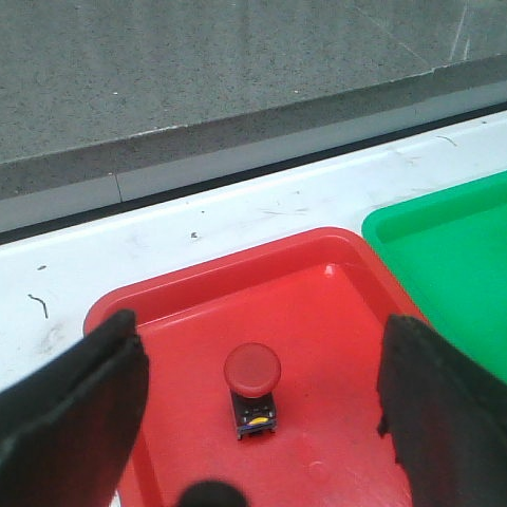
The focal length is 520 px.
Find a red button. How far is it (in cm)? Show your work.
Position in the image: (251, 364)
Edge pixels: (224, 370), (280, 370)
Apparent span = 280 - 224 = 56 px
Actual span: about 3.7 cm
Depth = focal length * actual span / apparent span = 520 * 3.7 / 56 = 34.4 cm
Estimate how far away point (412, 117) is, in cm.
65.8
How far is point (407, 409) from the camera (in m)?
0.10
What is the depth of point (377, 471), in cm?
37.1
